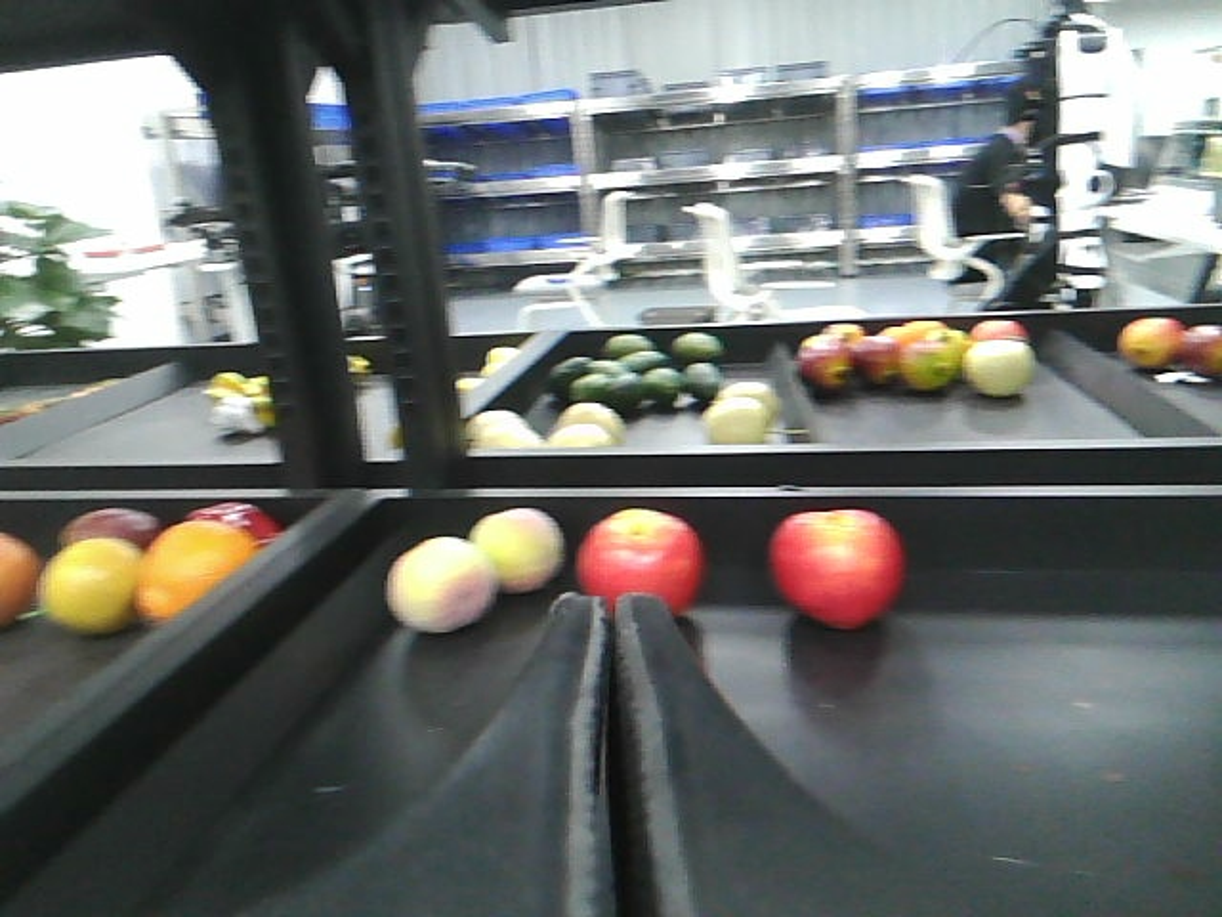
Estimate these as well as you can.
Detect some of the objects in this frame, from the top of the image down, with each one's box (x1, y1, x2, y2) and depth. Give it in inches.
black display bin: [454, 309, 1222, 487]; 48.1 in
red apple: [1117, 317, 1184, 371]; 54.0 in
red apple: [968, 319, 1029, 342]; 57.1 in
red apple: [1178, 325, 1222, 378]; 51.5 in
red apple: [798, 334, 852, 392]; 54.3 in
red apple: [852, 334, 901, 386]; 55.1 in
black display bin: [0, 491, 369, 896]; 22.5 in
black display bin: [0, 493, 613, 917]; 25.1 in
red apple: [769, 508, 905, 630]; 27.8 in
red apple: [577, 508, 705, 615]; 28.9 in
orange fruit: [136, 520, 260, 623]; 31.2 in
yellow fruit: [40, 539, 141, 634]; 31.3 in

